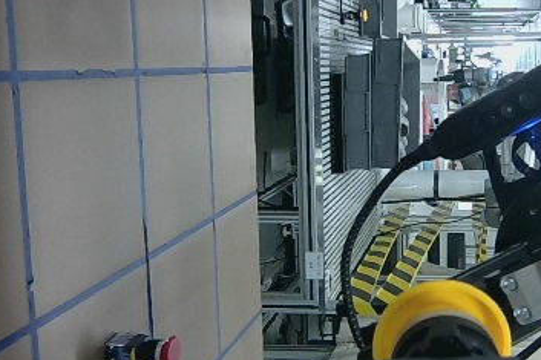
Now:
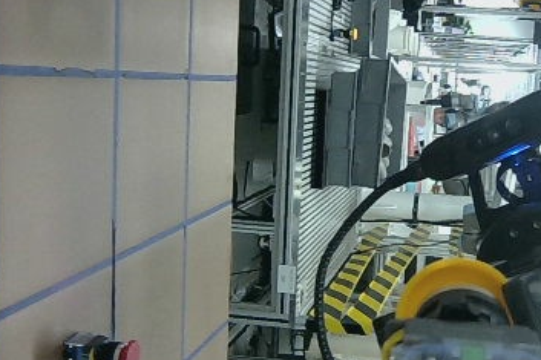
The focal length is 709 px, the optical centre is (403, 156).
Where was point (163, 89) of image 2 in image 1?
[182, 84]
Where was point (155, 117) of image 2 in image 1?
[176, 113]
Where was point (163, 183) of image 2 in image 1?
[189, 178]
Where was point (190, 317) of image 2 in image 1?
[225, 310]
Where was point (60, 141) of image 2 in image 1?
[86, 144]
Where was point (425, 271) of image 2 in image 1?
moved
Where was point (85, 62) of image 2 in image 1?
[104, 62]
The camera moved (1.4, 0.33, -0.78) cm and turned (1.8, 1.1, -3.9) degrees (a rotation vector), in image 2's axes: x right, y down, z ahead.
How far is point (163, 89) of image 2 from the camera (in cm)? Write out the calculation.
In image 1: (182, 84)
Lens distortion: small
With the camera's turn undone = (182, 84) rotated by (-1.8, -1.1, 3.9) degrees = (172, 91)
Shift in x = 172 - 163 = 9 px, too small to triangulate
Depth: about 89.4 cm
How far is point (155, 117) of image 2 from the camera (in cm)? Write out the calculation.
In image 1: (176, 113)
Lens distortion: small
With the camera's turn undone = (176, 113) rotated by (-1.8, -1.1, 3.9) degrees = (164, 119)
Shift in x = 164 - 155 = 9 px, too small to triangulate
Depth: about 88.1 cm
